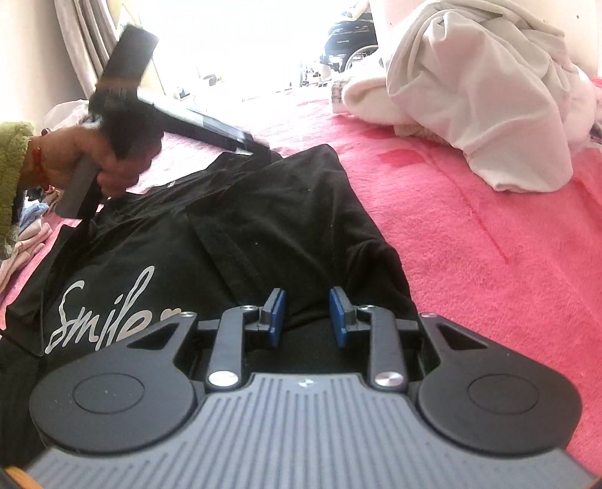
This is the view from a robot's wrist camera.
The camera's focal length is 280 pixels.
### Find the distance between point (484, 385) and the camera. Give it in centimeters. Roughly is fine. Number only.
5

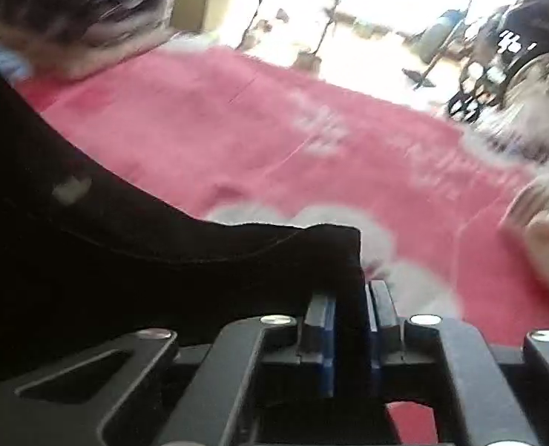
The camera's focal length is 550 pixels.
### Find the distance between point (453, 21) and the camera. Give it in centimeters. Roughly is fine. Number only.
230

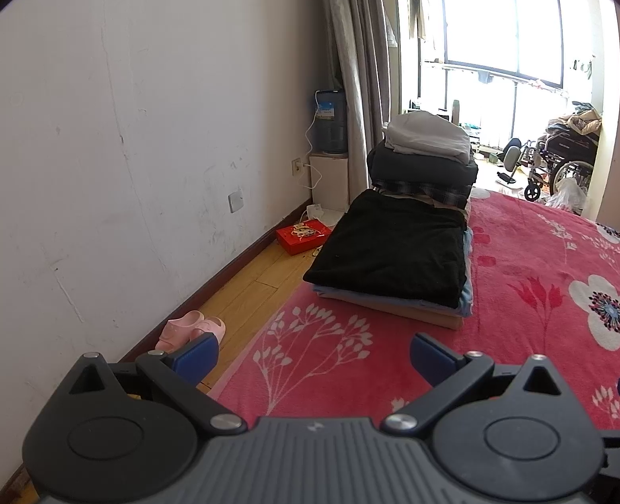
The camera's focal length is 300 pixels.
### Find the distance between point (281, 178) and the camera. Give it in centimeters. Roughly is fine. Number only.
156

